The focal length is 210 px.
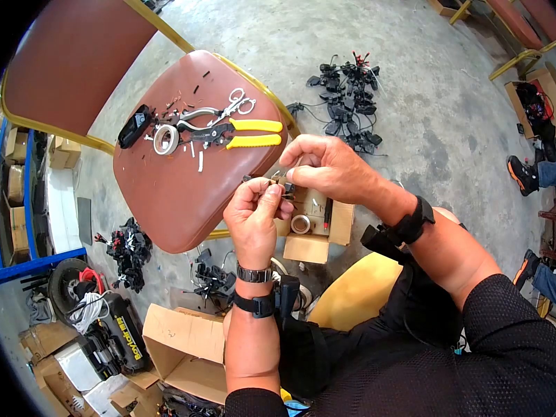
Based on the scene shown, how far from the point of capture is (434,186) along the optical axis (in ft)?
2.240

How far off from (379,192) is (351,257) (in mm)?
576

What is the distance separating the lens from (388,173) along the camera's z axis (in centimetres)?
71.7

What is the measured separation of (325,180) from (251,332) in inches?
9.47

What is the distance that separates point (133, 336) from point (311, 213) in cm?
127.5

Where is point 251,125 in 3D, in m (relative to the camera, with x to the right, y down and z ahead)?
(-0.047, -0.138, 0.337)

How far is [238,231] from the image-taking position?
0.269m

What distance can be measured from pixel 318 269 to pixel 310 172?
2.017ft

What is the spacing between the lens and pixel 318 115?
76.5 centimetres

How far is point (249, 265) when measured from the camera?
27.5 centimetres

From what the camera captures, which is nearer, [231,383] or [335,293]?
[231,383]

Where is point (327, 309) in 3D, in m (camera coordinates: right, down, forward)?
(0.124, 0.262, 0.501)

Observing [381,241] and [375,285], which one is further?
[375,285]

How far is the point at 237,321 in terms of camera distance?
28.9cm

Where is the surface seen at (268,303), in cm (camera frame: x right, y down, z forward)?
(-1.6, 13.8, 29.2)

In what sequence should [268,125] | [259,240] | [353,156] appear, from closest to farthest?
[353,156] < [259,240] < [268,125]

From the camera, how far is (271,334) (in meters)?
0.294

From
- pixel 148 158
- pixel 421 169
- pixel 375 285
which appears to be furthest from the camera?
pixel 421 169

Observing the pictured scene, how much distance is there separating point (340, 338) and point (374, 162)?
24.88 inches

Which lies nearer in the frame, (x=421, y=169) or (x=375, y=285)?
(x=375, y=285)

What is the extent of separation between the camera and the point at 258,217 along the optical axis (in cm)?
26.7

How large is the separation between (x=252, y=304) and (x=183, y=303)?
0.854m

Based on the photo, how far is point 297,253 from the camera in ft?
2.228
